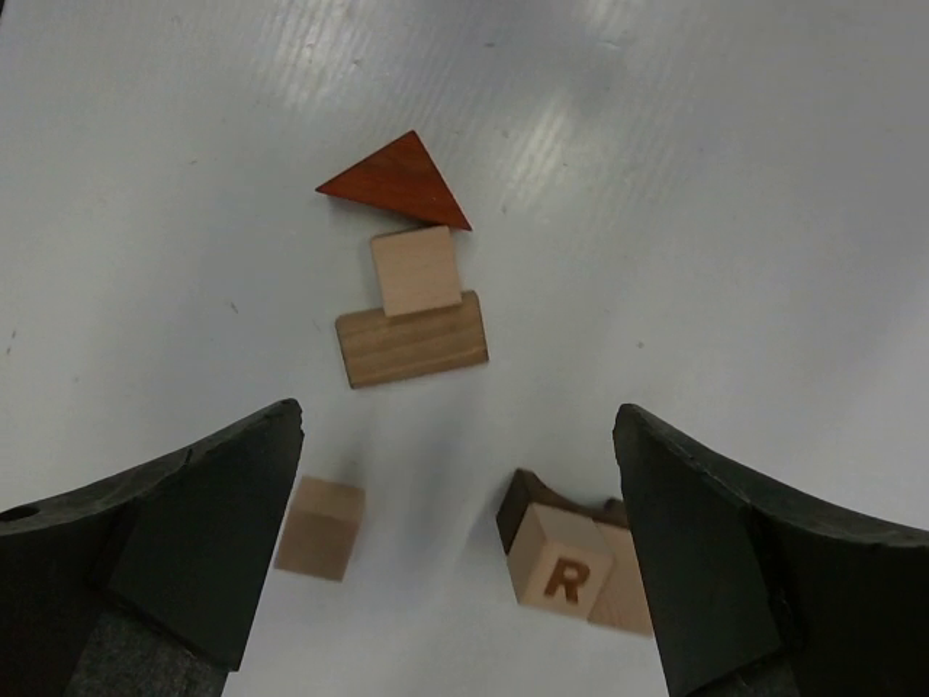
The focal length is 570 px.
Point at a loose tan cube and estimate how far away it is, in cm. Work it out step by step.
Pixel: (320, 529)
Opposite edges: (309, 575), (334, 483)
Apparent size = √((334 − 309)² + (575 − 483)²) = 95 px
True size ≈ 4.0 cm
Distance = focal length × true size / apparent size = 570 × 4.0 / 95 = 24.0 cm
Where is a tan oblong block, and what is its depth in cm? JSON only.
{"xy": [412, 340], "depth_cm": 23.4}
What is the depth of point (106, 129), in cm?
21.6
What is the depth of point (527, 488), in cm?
25.1
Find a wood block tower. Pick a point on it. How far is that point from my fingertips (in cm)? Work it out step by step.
Where the fingertips would meet: pixel (455, 416), depth ≈ 14.9 cm
Wood block tower: pixel (412, 291), depth ≈ 21.4 cm
Ahead = object depth − fingertip depth = 21.4 − 14.9 = 6.5 cm
Right of the fingertips ≈ -1.8 cm
Down from the fingertips ≈ -3.9 cm
Total distance = √(ahead² + right² + down²) = √(6.5² + (-1.8)² + (-3.9)²) = 7.8 cm
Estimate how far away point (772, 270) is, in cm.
25.8
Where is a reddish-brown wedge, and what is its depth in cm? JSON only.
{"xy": [395, 185], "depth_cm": 20.5}
